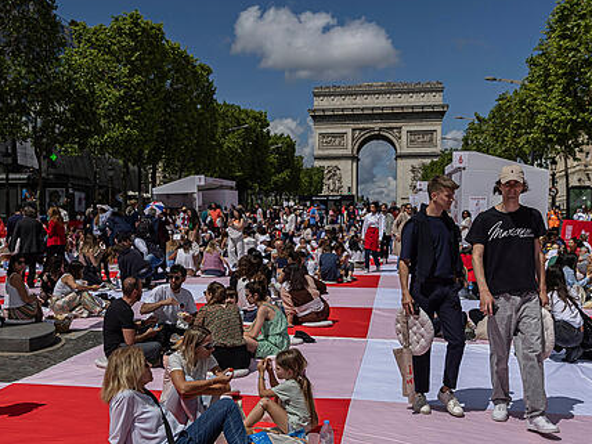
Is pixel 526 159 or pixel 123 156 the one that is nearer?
pixel 123 156

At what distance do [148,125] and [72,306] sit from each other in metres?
28.1

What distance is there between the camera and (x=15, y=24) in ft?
90.2

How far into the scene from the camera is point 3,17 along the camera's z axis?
27.4 meters

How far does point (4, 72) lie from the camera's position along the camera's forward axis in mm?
27006

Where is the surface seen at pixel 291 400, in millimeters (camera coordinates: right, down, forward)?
(-38, 1263, 4702)

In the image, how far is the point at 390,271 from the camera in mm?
19711

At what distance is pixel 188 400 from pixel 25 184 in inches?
1776

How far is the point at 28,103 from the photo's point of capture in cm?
2844

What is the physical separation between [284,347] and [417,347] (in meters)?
2.26

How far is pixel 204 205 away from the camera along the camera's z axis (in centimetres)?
3848

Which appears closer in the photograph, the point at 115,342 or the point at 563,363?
the point at 115,342

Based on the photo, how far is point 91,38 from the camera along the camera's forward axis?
1489 inches

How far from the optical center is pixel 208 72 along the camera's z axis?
52.7m

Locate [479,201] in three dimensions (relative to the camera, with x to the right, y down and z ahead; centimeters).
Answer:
(604, -69, 2205)

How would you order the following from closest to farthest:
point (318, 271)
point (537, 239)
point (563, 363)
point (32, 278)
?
point (537, 239) < point (563, 363) < point (32, 278) < point (318, 271)

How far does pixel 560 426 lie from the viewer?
18.7 feet

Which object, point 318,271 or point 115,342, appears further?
point 318,271

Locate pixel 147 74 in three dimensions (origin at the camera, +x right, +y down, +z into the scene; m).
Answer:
(-8.68, -8.62, 38.06)

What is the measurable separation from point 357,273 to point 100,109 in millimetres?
22279

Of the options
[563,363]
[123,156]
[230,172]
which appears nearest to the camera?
[563,363]

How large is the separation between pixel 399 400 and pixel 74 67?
30.3 metres

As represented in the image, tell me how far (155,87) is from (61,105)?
8.72 m
